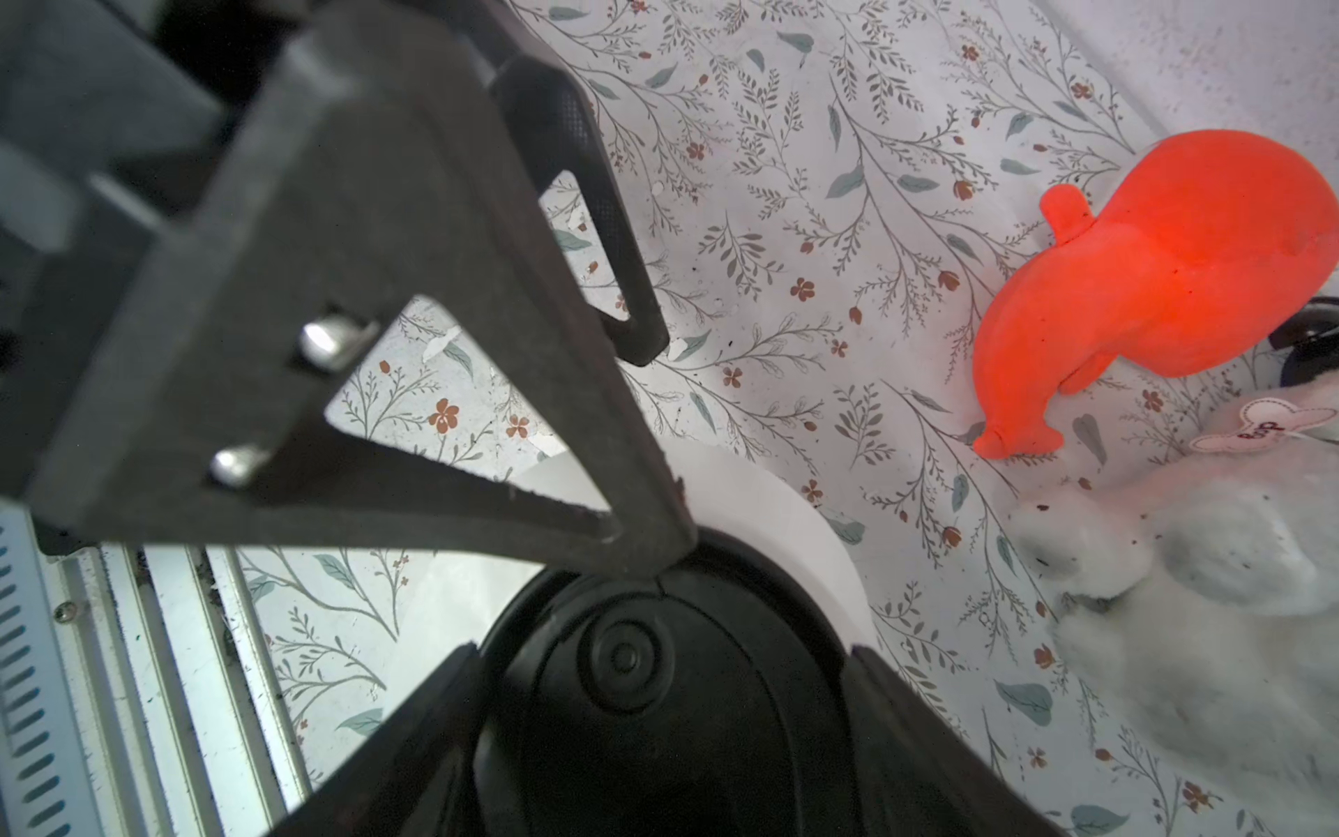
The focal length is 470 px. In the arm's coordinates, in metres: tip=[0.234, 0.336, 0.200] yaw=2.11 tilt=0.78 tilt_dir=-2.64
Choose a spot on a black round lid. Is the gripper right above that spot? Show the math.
Black round lid: at (623, 659)
Where the gripper would land: (667, 677)
Gap right in the image ≈ -0.008 m
Gap up in the image ≈ 0.004 m
Image right, in the arm's axes = (cos(yaw), sin(yaw)) = (cos(2.11), sin(2.11)) = (-0.513, 0.858)
Image up, in the arm's axes = (-sin(yaw), cos(yaw)) = (-0.858, -0.513)
Move = gap right × image right + gap up × image up = -0.008 × (-0.513, 0.858) + 0.004 × (-0.858, -0.513) = (0.001, -0.009) m
New position = tip + move = (0.234, 0.336) + (0.001, -0.009) = (0.235, 0.327) m
Length of the move = √(0.001² + (-0.009)²) = 0.009 m
Lined up (within 0.02 m)? 0.009 < 0.02, so yes
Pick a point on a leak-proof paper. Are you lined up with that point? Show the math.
Leak-proof paper: at (760, 508)
Where the gripper would land: (667, 677)
Gap right in the image ≈ 0.023 m
Gap up in the image ≈ 0.032 m
Image right, in the arm's axes = (cos(yaw), sin(yaw)) = (cos(2.11), sin(2.11)) = (-0.513, 0.858)
Image up, in the arm's axes = (-sin(yaw), cos(yaw)) = (-0.858, -0.513)
Move = gap right × image right + gap up × image up = 0.023 × (-0.513, 0.858) + 0.032 × (-0.858, -0.513) = (-0.039, 0.003) m
New position = tip + move = (0.234, 0.336) + (-0.039, 0.003) = (0.195, 0.339) m
Length of the move = √((-0.039)² + 0.003²) = 0.039 m
Lined up (within 0.02 m)? 0.039 ≥ 0.02, so no
